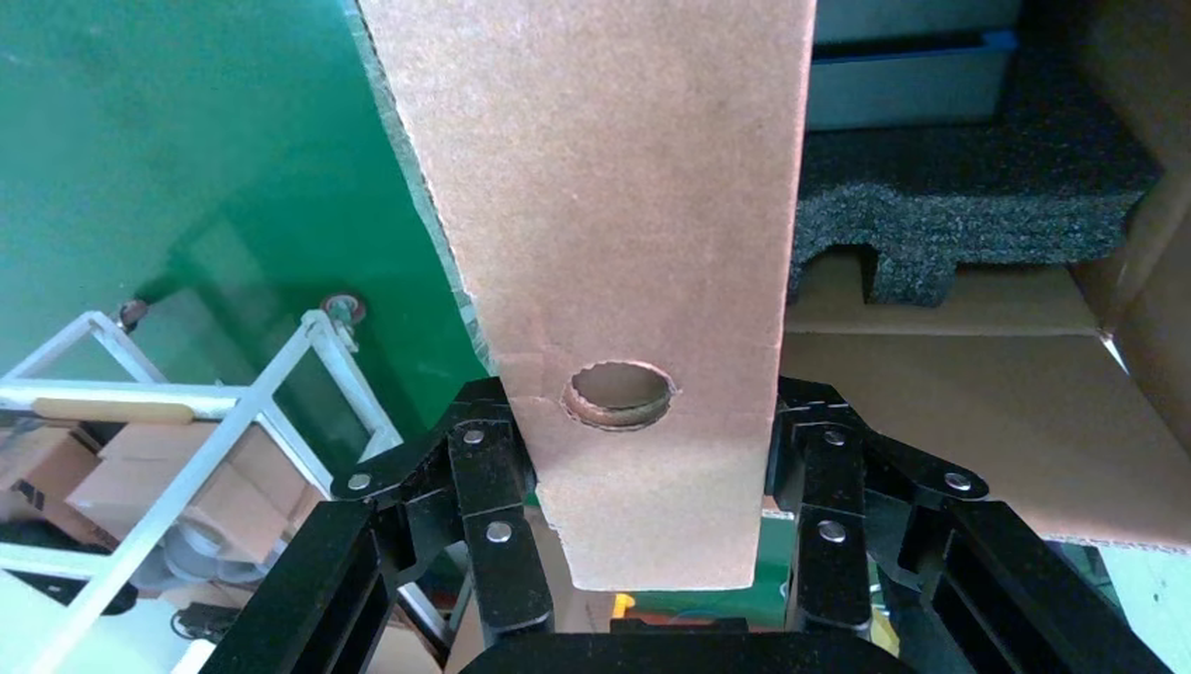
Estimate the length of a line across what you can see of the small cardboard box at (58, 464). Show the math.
True size ≈ 20.2 cm
Edges: (58, 427), (58, 528)
Size in the image = 528 - 427 = 101 px
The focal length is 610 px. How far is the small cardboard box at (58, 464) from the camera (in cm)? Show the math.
Distance = focal length * true size / size in the image = 610 * 20.2 / 101 = 122.0 cm
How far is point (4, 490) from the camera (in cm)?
114.3
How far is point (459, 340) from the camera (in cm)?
151.1
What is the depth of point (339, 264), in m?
1.401
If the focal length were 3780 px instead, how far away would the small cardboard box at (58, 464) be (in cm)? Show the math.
Distance = focal length * true size / size in the image = 3780 * 20.2 / 101 = 756.0 cm
